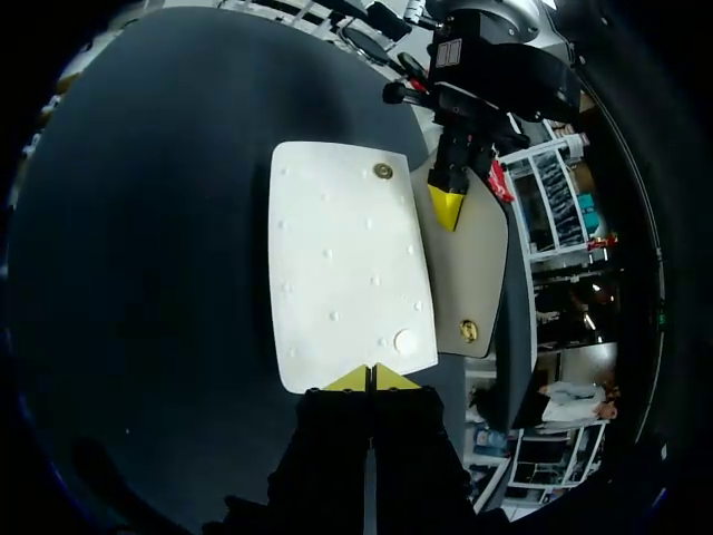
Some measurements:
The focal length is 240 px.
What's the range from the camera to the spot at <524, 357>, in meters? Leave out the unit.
1.041

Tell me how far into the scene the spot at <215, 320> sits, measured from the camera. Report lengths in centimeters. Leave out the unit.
15.7

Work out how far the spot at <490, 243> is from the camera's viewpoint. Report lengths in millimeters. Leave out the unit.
155

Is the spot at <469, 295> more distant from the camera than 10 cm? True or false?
True.

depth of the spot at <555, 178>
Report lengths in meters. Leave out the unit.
1.801

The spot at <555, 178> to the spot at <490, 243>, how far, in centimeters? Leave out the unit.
274.3

